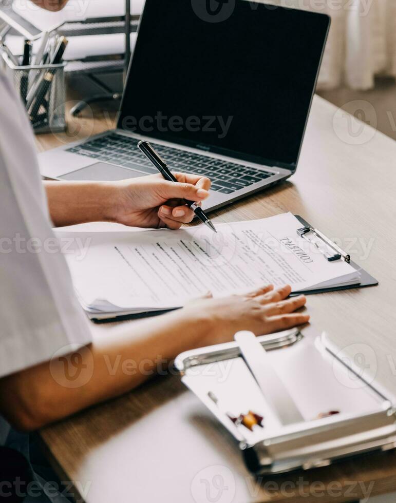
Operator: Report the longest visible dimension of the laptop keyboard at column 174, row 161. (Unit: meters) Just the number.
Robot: 0.269
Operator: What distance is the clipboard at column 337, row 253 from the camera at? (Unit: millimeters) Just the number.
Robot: 951
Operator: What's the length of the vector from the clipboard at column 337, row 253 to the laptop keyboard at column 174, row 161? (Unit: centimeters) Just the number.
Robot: 31.3
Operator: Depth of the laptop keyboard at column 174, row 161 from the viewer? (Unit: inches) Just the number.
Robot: 46.4
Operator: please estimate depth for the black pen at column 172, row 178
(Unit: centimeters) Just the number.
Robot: 103.7
